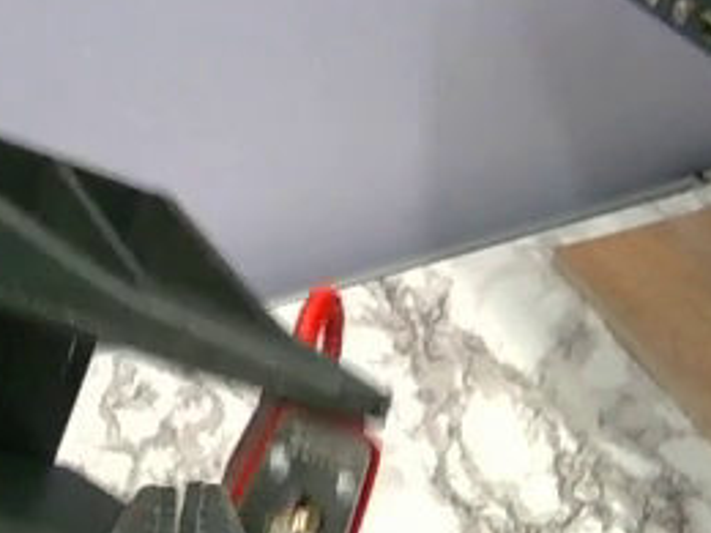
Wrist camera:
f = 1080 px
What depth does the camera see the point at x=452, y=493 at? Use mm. Close to 665 mm.
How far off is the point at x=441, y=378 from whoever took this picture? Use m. Looks like 0.752 m.
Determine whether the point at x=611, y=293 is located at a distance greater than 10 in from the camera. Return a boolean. true
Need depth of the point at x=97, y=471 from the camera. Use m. That's 0.696 m.
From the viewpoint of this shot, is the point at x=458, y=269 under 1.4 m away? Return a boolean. true
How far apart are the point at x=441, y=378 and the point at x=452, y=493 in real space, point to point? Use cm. The distance is about 10.7 cm.
